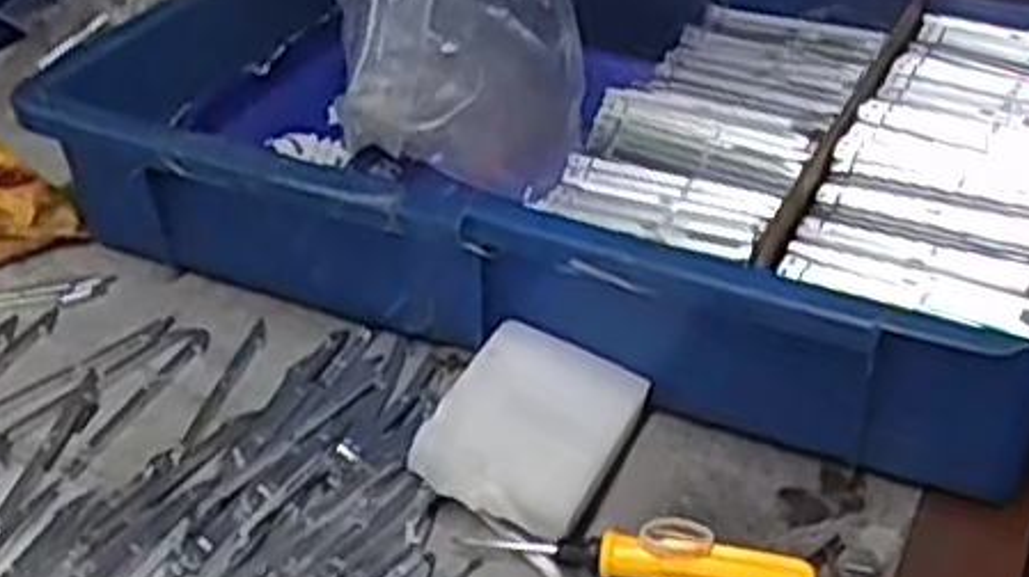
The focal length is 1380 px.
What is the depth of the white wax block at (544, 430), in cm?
49.4
